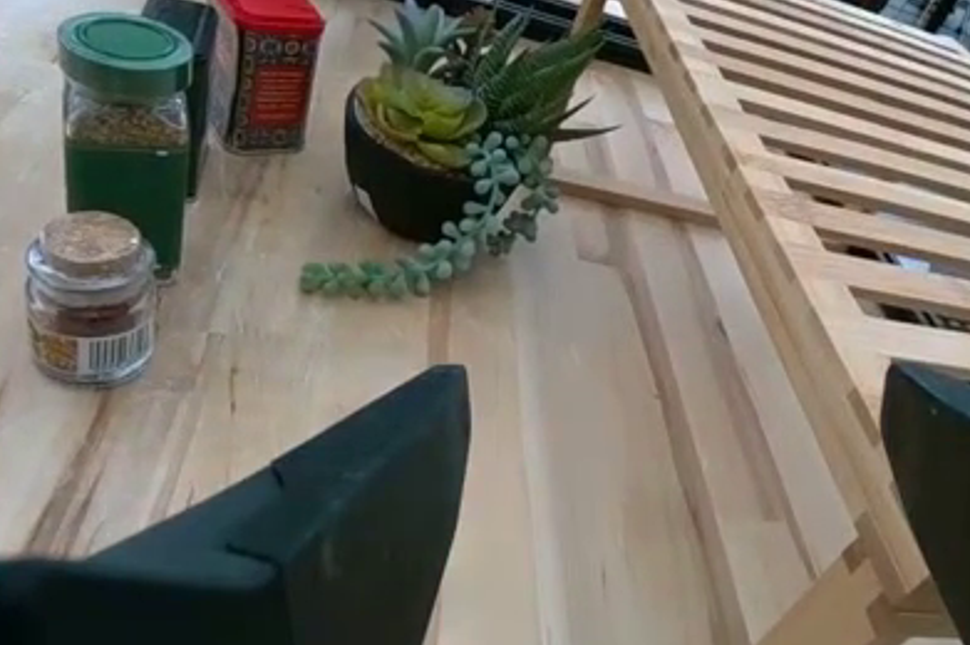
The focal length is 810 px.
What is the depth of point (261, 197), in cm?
41.9
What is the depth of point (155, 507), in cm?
27.2
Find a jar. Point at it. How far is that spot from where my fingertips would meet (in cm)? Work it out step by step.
Where the fingertips would meet: at (677, 405), depth ~ 10.9 cm
Jar: at (88, 259), depth ~ 27.3 cm
Forward = object depth - fingertip depth = 27.3 - 10.9 = 16.4 cm
Right of the fingertips ~ -18.6 cm
Down from the fingertips ~ -2.2 cm
Total distance = sqrt(forward**2 + right**2 + down**2) = sqrt(16.4**2 + (-18.6)**2 + (-2.2)**2) = 24.9 cm
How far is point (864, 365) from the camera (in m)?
0.182
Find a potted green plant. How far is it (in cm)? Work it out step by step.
Pixel: (462, 110)
Edge pixels: (434, 282), (502, 28)
Size in the image = sqrt((502 - 434)**2 + (282 - 28)**2) = 263 px
Real size ~ 13.5 cm
Distance from the camera = focal length * real size / size in the image = 810 * 13.5 / 263 = 41.6 cm
